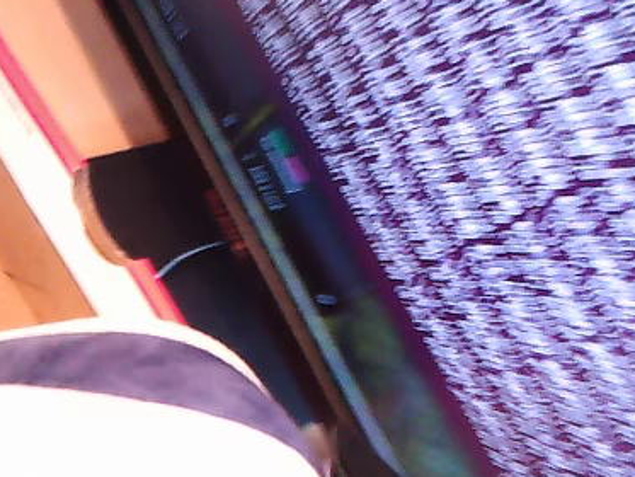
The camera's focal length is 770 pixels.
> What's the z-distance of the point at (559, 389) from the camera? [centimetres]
approx. 23.7cm
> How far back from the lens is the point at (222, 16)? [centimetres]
approx. 29.7cm
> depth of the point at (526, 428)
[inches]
approx. 9.7in
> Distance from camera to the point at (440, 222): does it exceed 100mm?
yep
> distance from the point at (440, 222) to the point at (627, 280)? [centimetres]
approx. 6.0cm
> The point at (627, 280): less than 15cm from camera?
nope
